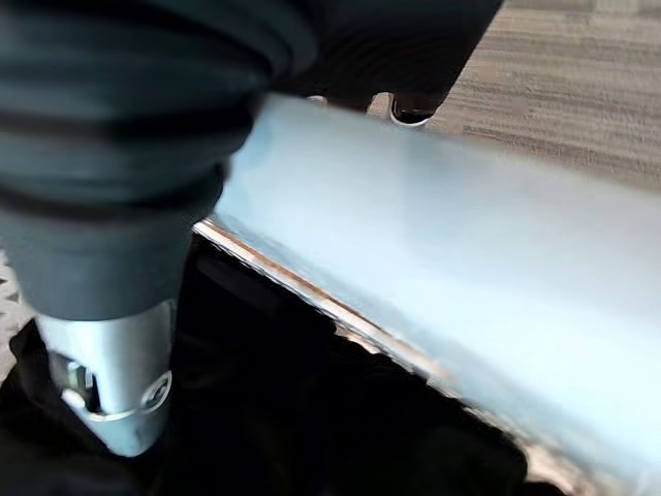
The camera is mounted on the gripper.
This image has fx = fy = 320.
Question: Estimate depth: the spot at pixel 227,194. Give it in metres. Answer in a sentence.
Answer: From the lens, the spot at pixel 227,194 is about 0.081 metres away.

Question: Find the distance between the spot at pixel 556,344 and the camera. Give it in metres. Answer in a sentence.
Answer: From the look of it, the spot at pixel 556,344 is 0.059 metres from the camera.

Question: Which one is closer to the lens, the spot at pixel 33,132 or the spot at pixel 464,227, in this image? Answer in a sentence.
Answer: When the spot at pixel 33,132 and the spot at pixel 464,227 are compared by distance to the camera, the closer is the spot at pixel 33,132.

